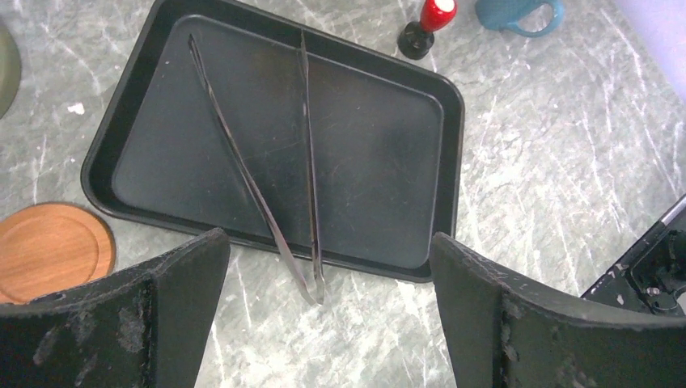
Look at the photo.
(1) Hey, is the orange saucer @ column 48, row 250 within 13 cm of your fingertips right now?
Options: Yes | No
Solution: No
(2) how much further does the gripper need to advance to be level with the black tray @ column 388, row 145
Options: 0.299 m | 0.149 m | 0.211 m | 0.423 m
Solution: 0.211 m
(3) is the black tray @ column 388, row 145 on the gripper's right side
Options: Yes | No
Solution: Yes
